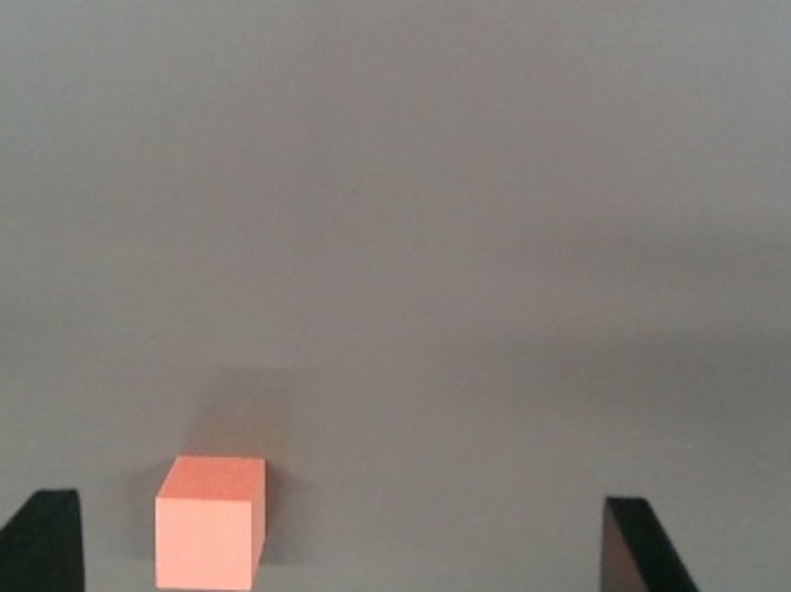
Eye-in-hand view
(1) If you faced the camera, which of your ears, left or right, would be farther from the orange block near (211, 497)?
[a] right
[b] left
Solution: [b]
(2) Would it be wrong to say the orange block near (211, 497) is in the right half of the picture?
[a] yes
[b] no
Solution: [a]
